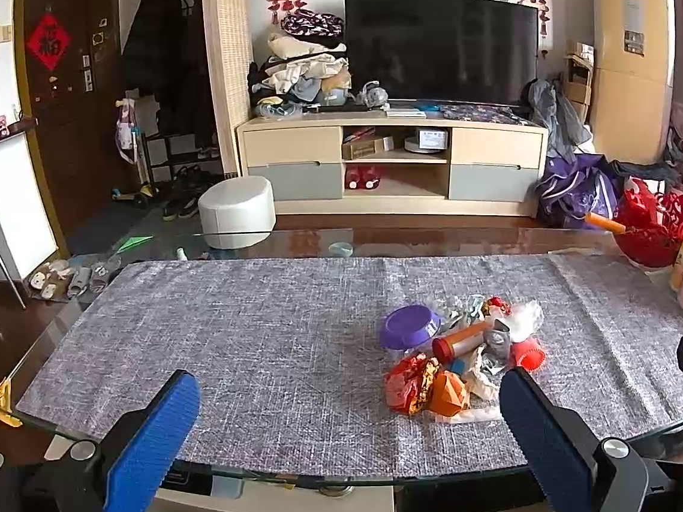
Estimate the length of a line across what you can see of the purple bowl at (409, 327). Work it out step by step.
Physical size ≈ 6.8 cm
Edges: (381, 327), (438, 327)
Size in pixels = 438 − 381 = 57 px
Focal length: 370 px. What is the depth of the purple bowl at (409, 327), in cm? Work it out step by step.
Distance = focal length × physical size / size in pixels = 370 × 6.8 / 57 = 44.1 cm
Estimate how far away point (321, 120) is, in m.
1.59
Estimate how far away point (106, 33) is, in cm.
164.3
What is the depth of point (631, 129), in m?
1.47
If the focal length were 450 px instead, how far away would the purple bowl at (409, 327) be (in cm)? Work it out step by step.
Distance = focal length × physical size / size in pixels = 450 × 6.8 / 57 = 53.7 cm
